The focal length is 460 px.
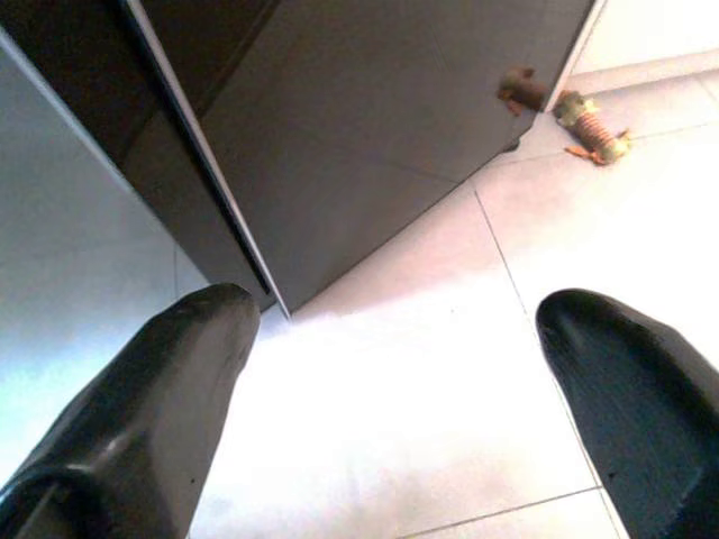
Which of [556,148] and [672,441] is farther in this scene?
[556,148]

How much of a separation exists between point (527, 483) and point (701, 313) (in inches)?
18.09

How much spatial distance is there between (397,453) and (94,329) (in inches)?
22.79

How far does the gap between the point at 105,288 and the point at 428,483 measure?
26.67 inches

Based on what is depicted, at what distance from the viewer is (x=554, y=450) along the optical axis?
28.23 inches

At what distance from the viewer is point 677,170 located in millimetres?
957

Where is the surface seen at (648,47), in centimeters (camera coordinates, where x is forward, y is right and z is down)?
(92.6, 59.8, -44.8)

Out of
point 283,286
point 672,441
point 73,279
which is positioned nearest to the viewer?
point 672,441

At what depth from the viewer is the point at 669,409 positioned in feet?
0.208

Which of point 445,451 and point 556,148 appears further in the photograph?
point 556,148

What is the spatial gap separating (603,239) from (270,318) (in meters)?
0.660

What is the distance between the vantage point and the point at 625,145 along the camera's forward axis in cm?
95.9

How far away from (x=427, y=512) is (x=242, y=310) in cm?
70.8

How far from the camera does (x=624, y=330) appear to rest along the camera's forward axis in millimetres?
77

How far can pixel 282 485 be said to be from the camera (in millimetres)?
700

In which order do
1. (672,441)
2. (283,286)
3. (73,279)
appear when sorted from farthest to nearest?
(73,279), (283,286), (672,441)

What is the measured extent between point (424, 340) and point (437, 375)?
6.4cm

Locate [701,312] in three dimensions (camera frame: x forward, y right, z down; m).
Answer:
(0.822, 0.627, 0.089)

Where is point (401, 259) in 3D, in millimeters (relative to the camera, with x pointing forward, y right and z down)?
(862, 81, -8)

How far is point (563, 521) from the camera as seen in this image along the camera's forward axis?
67.7 cm

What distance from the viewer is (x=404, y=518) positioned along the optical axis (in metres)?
0.682

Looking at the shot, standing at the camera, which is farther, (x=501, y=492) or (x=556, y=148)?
(x=556, y=148)

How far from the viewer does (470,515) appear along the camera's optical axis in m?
0.679
